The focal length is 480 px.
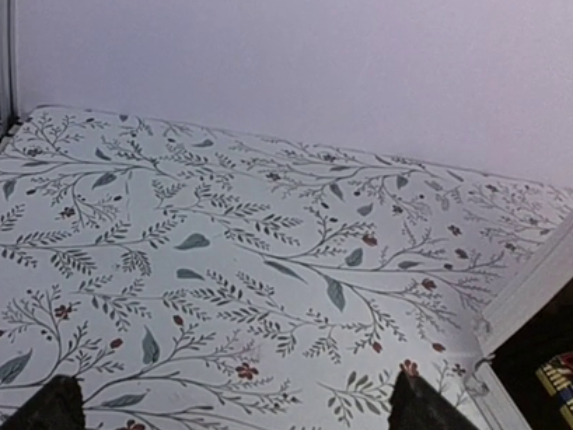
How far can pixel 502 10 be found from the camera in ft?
1.653

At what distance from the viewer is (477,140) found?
0.617m

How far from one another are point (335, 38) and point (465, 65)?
6.77 inches

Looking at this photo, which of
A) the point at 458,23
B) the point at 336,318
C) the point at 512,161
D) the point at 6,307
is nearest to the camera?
the point at 6,307

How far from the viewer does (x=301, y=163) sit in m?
0.556

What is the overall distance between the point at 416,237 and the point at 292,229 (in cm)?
13.7

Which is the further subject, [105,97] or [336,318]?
[105,97]

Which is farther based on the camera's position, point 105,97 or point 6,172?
point 105,97

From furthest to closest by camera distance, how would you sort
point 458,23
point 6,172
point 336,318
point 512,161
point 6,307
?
point 512,161
point 458,23
point 6,172
point 336,318
point 6,307

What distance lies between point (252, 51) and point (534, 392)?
0.445 metres

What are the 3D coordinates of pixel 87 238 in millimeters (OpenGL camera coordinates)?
(-167, -23, -381)

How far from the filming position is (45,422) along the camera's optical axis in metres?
0.074

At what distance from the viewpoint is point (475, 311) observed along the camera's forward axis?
422 millimetres

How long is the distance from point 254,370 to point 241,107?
13.26 inches

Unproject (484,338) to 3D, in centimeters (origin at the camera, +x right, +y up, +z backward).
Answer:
(15.3, -9.7, -34.2)

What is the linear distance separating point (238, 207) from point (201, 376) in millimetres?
193

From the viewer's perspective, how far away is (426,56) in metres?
0.537

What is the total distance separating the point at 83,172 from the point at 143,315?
0.188 metres

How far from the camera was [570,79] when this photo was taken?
1.860ft

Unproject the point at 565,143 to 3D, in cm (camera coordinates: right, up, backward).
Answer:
(42.2, 9.5, -63.3)

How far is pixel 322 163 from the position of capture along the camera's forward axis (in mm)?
566

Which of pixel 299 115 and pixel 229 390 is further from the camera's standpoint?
pixel 299 115

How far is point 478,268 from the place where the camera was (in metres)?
0.473
